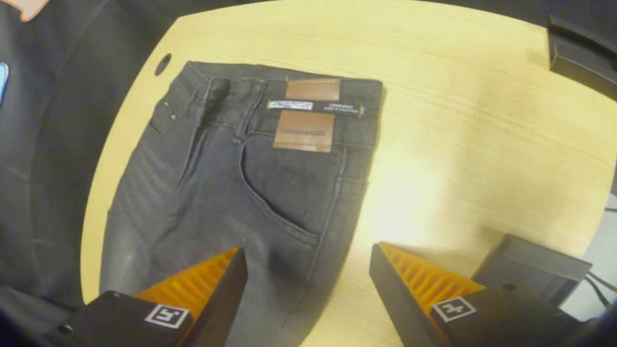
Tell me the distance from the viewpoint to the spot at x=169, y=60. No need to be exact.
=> 0.41 m
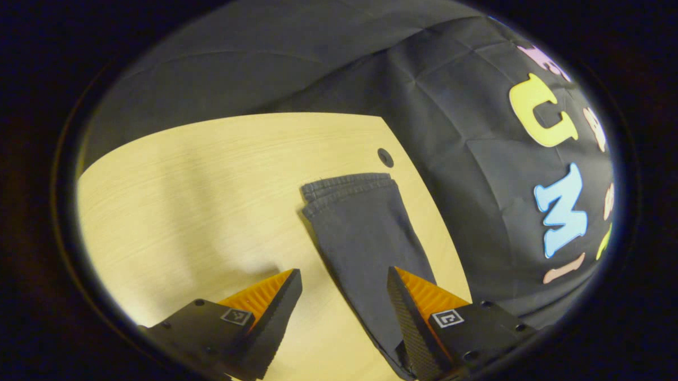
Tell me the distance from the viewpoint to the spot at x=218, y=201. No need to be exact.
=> 0.17 m
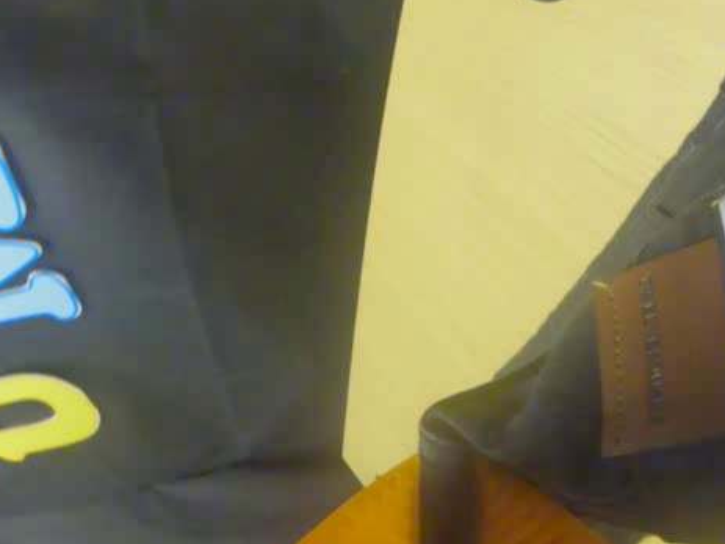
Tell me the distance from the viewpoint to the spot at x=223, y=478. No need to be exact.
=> 1.29 m
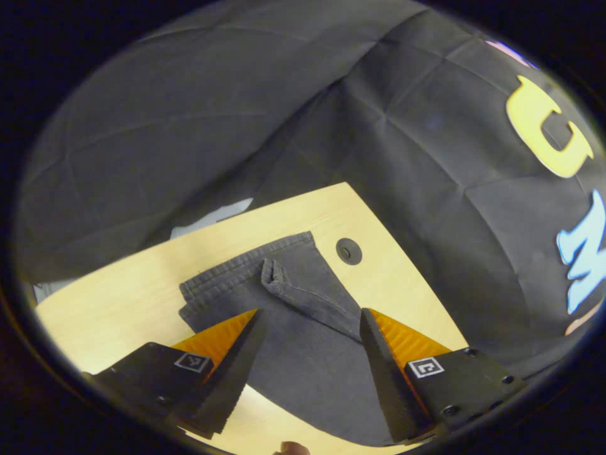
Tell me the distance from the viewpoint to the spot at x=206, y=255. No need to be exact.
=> 0.25 m
